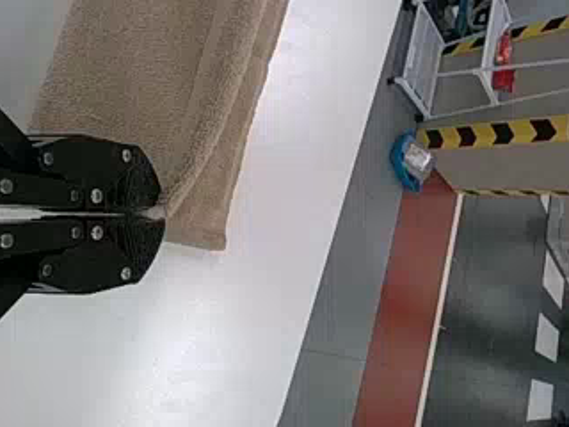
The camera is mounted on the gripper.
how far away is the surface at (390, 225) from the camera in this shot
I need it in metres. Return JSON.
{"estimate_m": 2.190}
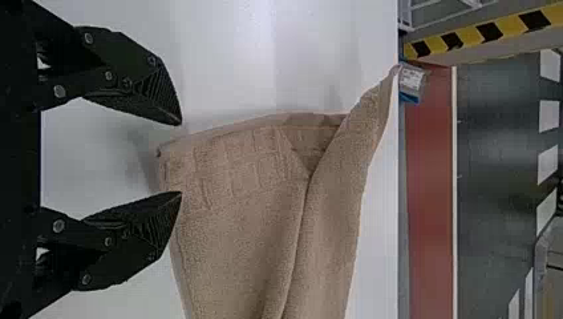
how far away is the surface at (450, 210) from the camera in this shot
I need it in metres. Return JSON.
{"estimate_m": 2.589}
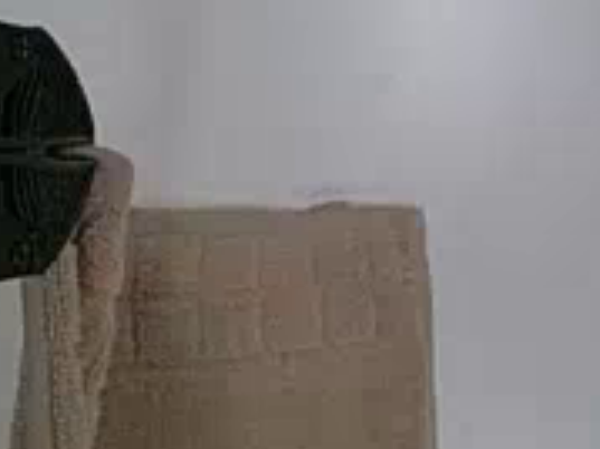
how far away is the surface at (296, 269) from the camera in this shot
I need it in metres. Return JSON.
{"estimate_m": 0.354}
